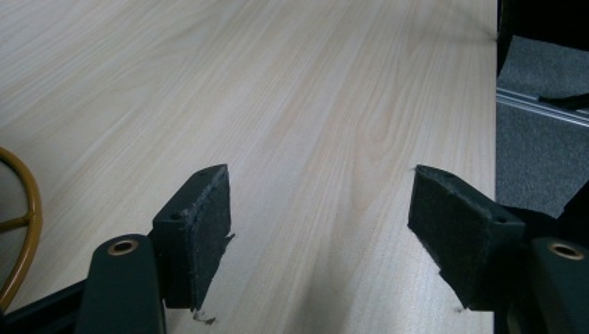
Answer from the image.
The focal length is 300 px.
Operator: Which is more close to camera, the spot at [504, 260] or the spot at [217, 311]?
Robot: The spot at [504, 260].
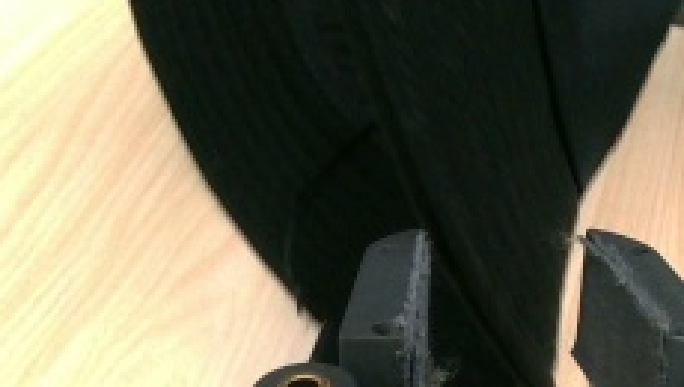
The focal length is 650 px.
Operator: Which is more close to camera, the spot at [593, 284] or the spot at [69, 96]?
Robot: The spot at [593, 284].
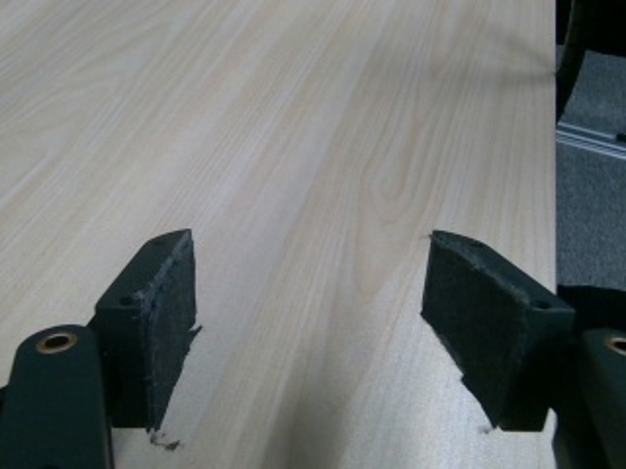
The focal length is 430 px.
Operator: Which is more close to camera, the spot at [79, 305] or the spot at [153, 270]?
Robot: The spot at [153, 270].
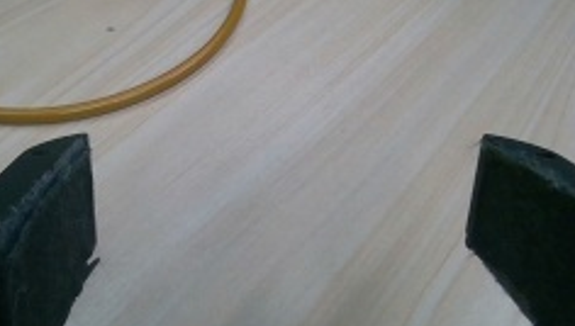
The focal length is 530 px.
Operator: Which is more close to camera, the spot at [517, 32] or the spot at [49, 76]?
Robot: The spot at [49, 76].
